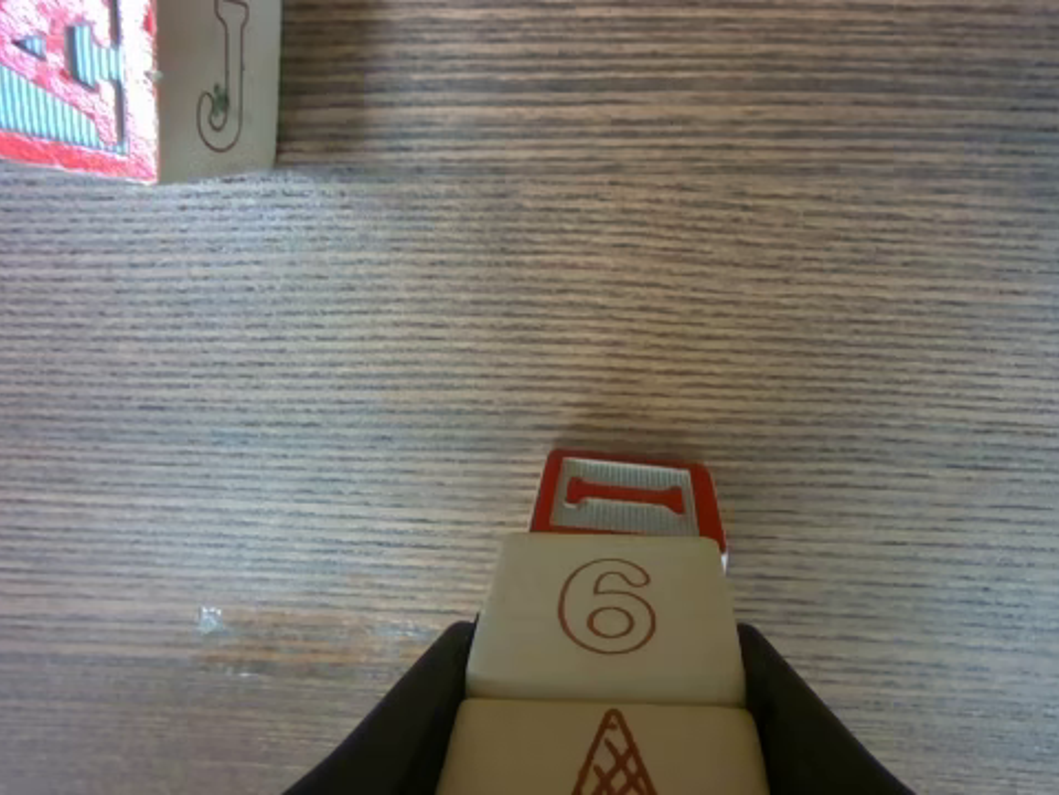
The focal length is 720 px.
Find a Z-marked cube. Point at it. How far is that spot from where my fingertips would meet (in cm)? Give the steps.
Where the fingertips would meet: pixel (603, 658), depth ≈ 9.5 cm
Z-marked cube: pixel (607, 628), depth ≈ 8.4 cm
Ahead = object depth - fingertip depth = 8.4 - 9.5 = -1.1 cm
Right of the fingertips ≈ 0.1 cm
Down from the fingertips ≈ -0.8 cm
Total distance = √(ahead² + right² + down²) = √((-1.1)² + 0.1² + (-0.8)²) = 1.4 cm
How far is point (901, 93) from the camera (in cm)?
10.9
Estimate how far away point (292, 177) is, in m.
0.117
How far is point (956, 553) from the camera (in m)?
0.138
